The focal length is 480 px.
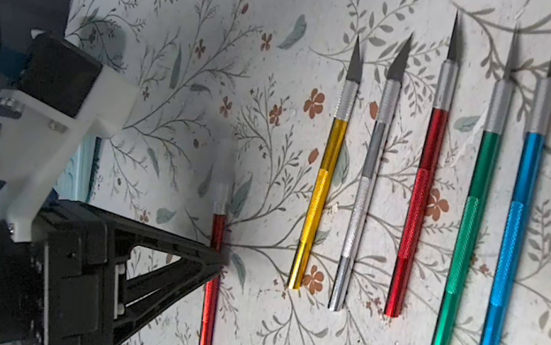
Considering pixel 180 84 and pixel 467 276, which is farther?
pixel 180 84

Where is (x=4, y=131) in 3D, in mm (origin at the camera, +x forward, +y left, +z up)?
(270, 118, 16)

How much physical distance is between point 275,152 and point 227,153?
0.051 meters

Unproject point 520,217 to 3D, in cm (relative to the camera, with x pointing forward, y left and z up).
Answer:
(16.9, -9.5, -1.6)

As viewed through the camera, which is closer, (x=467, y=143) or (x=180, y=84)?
(x=467, y=143)

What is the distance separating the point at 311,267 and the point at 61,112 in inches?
5.44

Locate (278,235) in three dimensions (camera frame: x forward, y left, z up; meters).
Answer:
(0.296, -0.005, -0.036)

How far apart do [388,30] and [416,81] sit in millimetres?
34

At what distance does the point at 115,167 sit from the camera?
49.5 cm

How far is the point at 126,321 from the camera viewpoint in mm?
288

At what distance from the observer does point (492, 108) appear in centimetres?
18.5

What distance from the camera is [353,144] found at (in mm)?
258

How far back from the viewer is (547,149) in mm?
169

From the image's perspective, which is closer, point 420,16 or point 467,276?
point 467,276

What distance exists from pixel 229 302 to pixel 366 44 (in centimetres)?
17.6

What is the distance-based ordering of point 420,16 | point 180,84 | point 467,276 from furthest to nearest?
point 180,84
point 420,16
point 467,276

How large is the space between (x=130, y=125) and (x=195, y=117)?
0.109 m

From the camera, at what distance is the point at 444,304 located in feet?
0.624

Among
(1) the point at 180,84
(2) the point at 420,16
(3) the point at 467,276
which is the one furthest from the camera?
(1) the point at 180,84

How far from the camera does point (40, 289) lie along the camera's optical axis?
0.842ft

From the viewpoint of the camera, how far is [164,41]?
0.446 m

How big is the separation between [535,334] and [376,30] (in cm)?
16.4

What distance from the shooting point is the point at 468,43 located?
0.207m
